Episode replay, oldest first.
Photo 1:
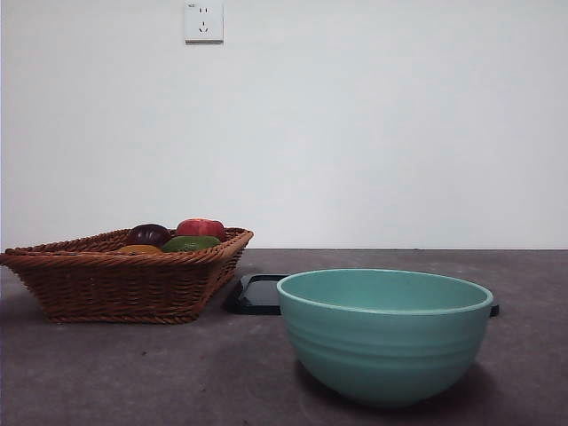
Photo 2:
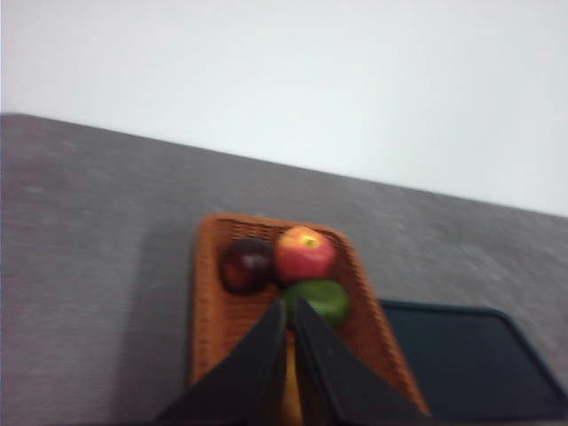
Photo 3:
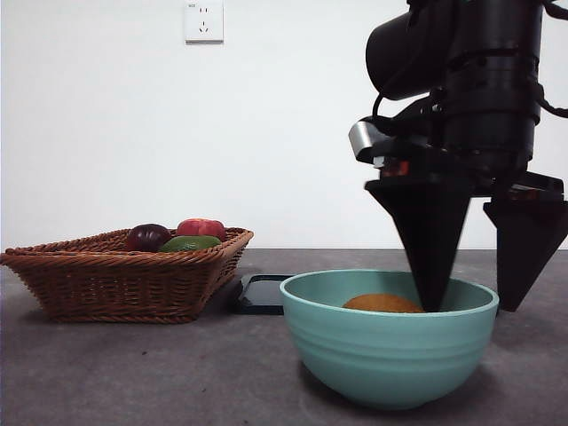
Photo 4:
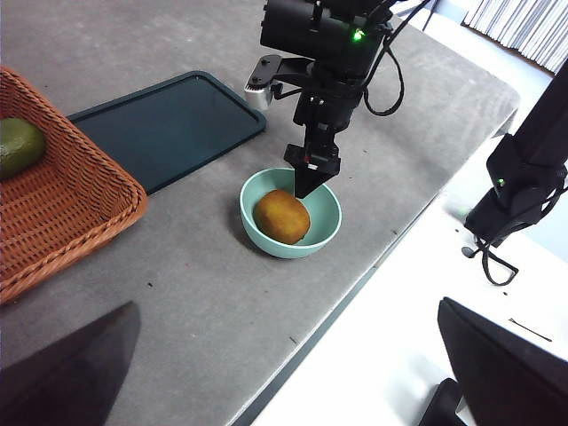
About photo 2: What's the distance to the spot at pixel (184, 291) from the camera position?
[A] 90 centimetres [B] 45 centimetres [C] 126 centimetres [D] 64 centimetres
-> B
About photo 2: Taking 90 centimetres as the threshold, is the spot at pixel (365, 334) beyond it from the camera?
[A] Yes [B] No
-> B
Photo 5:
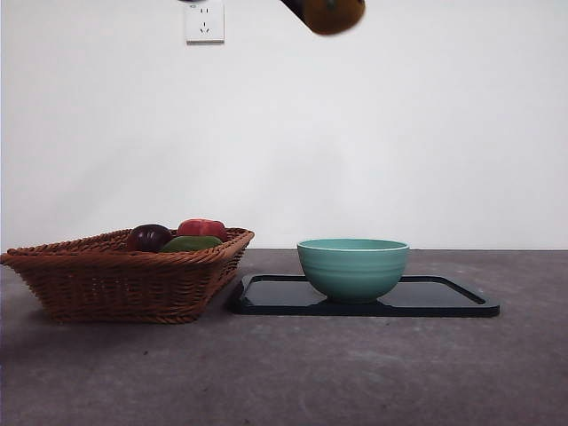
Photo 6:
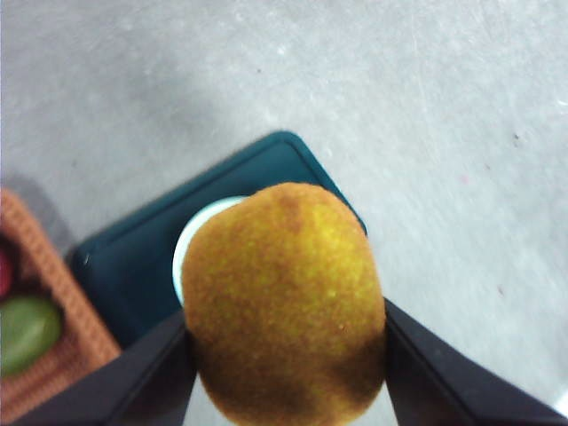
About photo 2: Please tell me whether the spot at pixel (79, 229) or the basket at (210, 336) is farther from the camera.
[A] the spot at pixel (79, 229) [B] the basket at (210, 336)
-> A
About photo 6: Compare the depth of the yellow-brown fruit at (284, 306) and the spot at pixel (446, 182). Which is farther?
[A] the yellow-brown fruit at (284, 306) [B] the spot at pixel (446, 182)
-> B
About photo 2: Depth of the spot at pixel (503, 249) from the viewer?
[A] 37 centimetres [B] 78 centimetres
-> B
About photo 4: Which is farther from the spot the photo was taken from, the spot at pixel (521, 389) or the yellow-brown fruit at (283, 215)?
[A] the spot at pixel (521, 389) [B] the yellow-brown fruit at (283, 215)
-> B
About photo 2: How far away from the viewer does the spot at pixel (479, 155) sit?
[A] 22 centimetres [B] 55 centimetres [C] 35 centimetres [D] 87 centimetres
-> D
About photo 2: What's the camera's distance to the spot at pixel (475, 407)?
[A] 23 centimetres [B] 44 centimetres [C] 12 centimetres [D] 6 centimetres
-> B
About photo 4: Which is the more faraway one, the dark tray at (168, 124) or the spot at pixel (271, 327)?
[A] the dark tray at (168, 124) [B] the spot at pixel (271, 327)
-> A
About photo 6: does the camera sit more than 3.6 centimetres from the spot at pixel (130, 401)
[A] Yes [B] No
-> A
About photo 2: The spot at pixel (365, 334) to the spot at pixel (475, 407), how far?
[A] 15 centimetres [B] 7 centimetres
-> A
